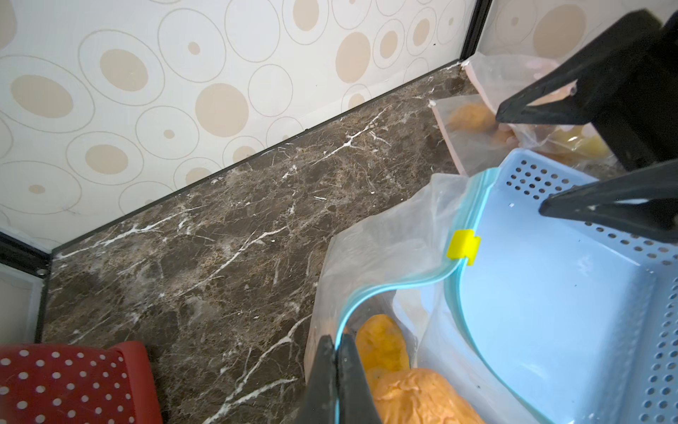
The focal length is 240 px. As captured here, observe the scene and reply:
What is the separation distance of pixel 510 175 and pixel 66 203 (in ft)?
2.66

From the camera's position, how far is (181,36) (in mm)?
394

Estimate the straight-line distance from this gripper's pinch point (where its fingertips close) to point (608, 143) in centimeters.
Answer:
23.2

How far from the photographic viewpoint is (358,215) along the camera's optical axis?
1.438ft

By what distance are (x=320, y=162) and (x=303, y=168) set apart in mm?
40

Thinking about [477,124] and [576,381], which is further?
[477,124]

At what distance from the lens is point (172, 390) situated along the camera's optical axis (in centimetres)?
30.7

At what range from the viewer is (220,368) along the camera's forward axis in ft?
1.04

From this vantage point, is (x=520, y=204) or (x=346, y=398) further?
(x=520, y=204)

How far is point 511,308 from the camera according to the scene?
1.075 ft

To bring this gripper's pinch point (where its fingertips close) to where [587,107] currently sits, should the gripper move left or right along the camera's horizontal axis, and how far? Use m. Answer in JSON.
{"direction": "right", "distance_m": 0.183}

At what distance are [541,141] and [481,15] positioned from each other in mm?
558

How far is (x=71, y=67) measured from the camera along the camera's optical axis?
0.35 meters

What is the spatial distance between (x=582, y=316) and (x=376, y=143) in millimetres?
432

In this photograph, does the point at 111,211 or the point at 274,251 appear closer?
the point at 274,251

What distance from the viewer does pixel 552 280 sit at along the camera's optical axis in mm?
343

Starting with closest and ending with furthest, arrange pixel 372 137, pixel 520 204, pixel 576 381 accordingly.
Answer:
pixel 576 381
pixel 520 204
pixel 372 137

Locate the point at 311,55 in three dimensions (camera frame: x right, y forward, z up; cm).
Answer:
(-5.5, 53.3, 32.7)

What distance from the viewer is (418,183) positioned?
1.541 feet

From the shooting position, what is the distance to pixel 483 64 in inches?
18.28

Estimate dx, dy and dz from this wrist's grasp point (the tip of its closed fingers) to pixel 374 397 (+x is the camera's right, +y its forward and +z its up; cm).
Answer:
(2.5, 6.0, -6.4)

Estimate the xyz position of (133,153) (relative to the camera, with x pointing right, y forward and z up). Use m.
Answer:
(-0.391, 0.456, 0.104)

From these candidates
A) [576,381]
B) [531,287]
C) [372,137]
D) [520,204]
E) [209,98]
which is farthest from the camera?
[372,137]

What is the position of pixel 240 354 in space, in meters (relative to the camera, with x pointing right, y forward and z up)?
(-0.131, 0.324, -0.183)

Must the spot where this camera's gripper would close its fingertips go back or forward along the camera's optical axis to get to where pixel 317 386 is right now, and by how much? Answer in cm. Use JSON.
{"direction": "back", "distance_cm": 2.7}

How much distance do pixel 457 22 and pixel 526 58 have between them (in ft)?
1.13

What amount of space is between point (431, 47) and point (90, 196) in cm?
90.4
